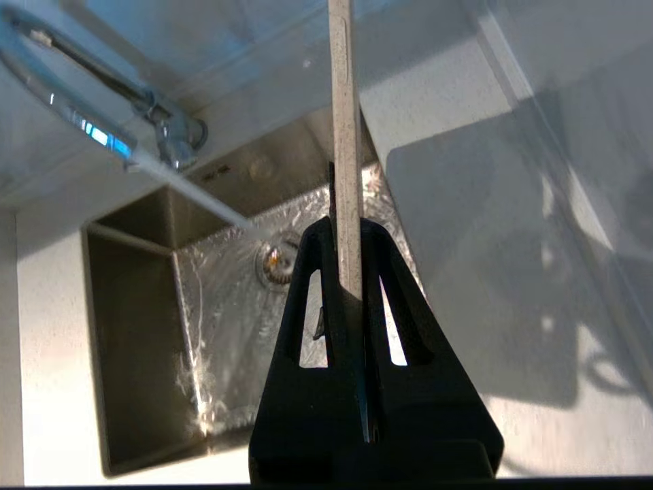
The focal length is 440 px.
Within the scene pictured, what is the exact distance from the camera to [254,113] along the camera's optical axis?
64.9 centimetres

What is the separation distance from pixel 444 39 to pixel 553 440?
46.2 cm

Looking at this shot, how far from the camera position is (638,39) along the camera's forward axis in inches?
18.97

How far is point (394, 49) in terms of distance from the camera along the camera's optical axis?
581mm

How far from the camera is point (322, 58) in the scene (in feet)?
2.054

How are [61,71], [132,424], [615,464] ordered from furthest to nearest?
[132,424]
[61,71]
[615,464]

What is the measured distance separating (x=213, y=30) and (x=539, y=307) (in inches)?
19.43

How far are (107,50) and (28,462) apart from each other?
600 mm

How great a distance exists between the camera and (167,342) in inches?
33.10

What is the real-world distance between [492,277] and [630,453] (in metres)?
0.186

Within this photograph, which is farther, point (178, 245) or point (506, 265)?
point (178, 245)

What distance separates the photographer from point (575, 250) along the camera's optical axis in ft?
1.472

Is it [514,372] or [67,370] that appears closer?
[514,372]

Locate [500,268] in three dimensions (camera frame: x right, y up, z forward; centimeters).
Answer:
(17.8, -2.4, 46.2)

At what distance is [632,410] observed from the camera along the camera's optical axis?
397 millimetres

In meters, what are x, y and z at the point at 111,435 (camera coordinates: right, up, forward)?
(-0.324, -0.287, 0.650)

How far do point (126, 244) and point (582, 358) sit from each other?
28.84 inches

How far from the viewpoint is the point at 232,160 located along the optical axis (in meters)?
0.667

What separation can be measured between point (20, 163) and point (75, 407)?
1.281 ft

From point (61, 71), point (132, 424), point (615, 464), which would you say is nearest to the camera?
point (615, 464)

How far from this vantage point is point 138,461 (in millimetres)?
645

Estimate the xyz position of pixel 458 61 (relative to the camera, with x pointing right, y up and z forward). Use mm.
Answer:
(159, 222, 543)

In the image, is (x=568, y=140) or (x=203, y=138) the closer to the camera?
(x=568, y=140)
